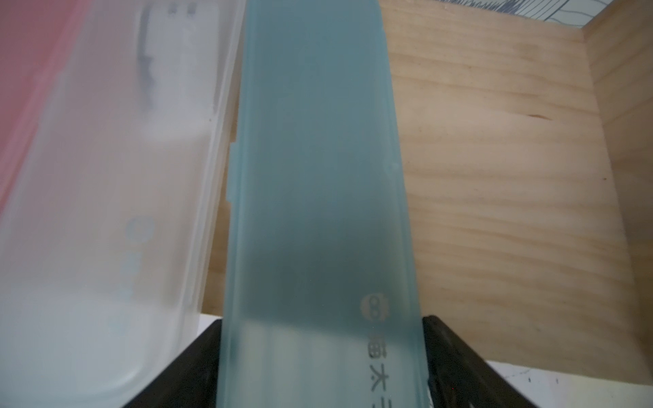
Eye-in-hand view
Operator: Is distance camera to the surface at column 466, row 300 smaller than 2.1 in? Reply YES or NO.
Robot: NO
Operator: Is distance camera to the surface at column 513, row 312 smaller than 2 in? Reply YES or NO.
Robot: NO
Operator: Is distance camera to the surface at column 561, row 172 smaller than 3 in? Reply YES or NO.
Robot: NO
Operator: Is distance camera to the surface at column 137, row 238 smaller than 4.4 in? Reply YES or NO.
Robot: YES
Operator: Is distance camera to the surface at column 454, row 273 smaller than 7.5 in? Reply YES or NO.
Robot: YES
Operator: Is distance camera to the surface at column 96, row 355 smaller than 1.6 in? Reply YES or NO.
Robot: NO
